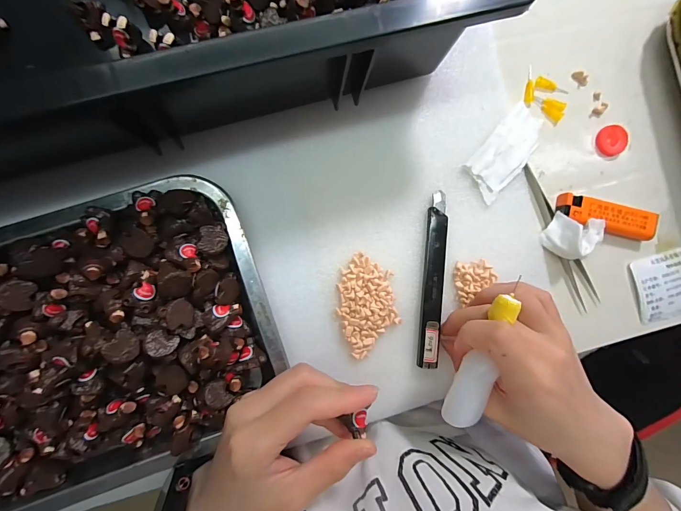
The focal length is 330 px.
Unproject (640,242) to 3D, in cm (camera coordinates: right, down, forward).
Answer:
(25.5, -1.1, 28.2)

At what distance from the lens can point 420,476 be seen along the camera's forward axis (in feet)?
0.691

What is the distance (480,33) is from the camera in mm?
265

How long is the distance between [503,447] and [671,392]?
37.4cm

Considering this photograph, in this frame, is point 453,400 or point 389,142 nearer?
point 453,400

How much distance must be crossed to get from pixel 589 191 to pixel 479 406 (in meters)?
0.206

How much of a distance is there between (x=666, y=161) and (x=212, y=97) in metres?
0.373

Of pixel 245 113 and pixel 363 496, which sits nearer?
pixel 363 496

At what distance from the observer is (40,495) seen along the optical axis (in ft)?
0.705

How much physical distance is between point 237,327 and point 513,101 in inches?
10.96

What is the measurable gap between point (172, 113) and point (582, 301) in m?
0.343

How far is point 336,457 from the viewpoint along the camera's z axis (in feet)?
0.610

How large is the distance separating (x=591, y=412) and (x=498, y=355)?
0.268ft

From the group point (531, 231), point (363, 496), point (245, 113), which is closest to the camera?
point (363, 496)

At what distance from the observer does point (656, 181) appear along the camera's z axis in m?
0.285

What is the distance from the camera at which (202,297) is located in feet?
0.729

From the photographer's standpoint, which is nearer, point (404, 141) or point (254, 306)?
point (254, 306)

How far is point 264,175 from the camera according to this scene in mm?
245

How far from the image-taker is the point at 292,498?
7.11 inches

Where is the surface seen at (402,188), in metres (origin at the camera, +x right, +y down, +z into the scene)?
(0.049, -0.053, 0.260)

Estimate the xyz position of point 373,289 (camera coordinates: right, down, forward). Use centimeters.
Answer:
(2.5, 2.5, 25.0)

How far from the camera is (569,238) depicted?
0.844 feet

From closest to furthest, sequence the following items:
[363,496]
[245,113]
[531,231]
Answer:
[363,496], [245,113], [531,231]
